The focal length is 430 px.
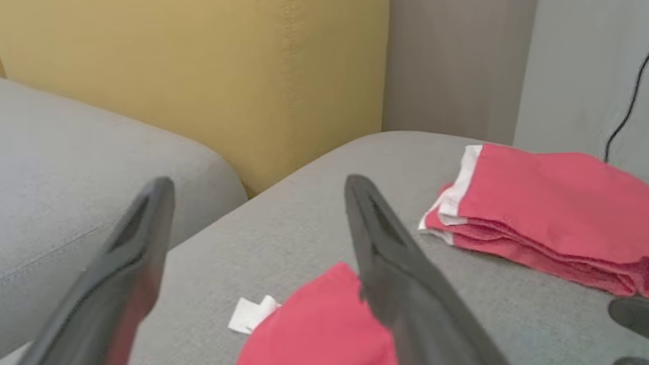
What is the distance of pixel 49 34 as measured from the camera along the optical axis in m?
0.921

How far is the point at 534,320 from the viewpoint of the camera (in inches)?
11.68

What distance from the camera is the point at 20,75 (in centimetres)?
110.2

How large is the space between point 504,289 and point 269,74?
0.424 metres

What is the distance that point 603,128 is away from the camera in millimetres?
944

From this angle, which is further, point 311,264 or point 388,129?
point 388,129

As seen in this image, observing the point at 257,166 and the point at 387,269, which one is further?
the point at 257,166

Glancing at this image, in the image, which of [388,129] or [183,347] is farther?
[388,129]

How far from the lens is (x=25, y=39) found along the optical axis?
101.0 centimetres

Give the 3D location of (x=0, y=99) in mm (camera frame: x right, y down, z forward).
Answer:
(-680, -173, 808)

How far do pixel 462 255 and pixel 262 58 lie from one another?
395 millimetres

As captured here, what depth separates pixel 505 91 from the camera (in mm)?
851

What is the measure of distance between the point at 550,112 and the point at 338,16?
1.918 feet

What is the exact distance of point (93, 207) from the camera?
0.480 m

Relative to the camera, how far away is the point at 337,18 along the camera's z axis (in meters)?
0.635

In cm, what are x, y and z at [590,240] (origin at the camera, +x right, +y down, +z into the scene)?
(18.1, 3.9, 32.7)

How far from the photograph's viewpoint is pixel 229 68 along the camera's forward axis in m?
0.641

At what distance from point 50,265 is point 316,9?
46.4 cm

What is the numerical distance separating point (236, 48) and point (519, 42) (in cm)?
54.5

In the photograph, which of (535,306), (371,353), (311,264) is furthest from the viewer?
(311,264)

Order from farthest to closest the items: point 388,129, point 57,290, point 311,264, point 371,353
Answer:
point 388,129
point 57,290
point 311,264
point 371,353

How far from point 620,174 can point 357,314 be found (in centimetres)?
30.2

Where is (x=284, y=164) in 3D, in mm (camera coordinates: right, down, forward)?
(-63, -29, 679)
